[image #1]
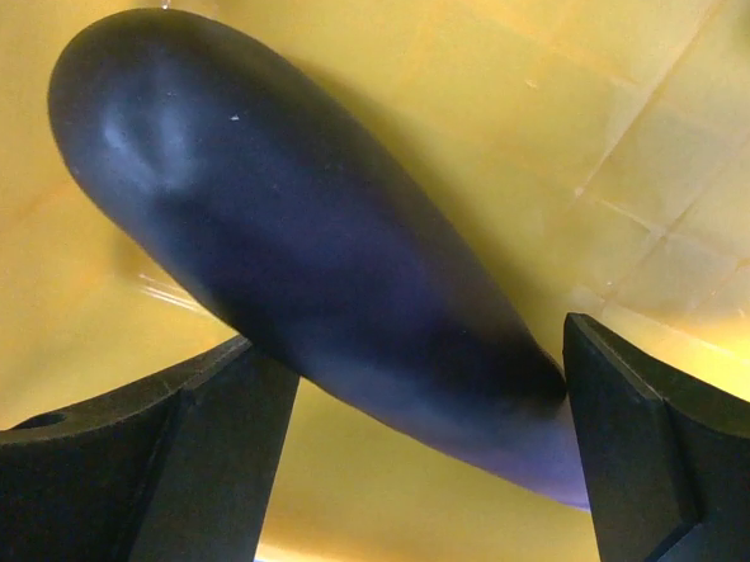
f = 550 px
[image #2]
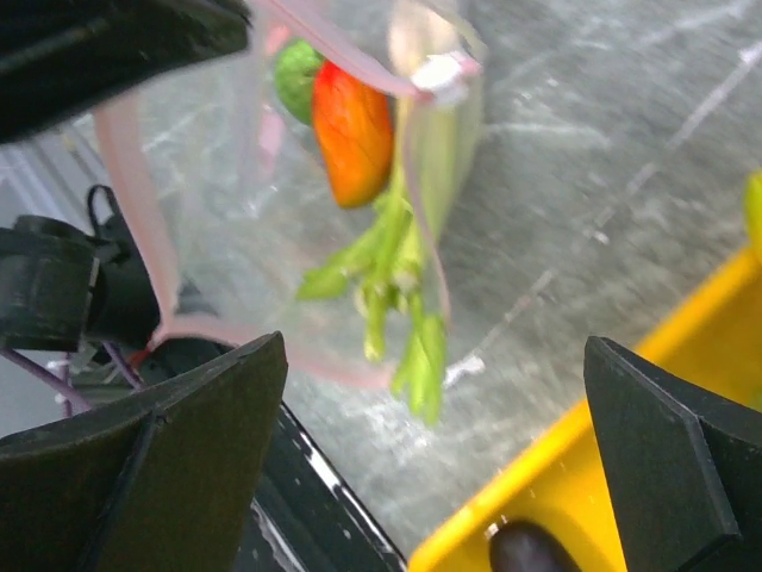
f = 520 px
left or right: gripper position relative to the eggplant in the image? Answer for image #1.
Right
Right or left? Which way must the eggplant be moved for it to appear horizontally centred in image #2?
Left
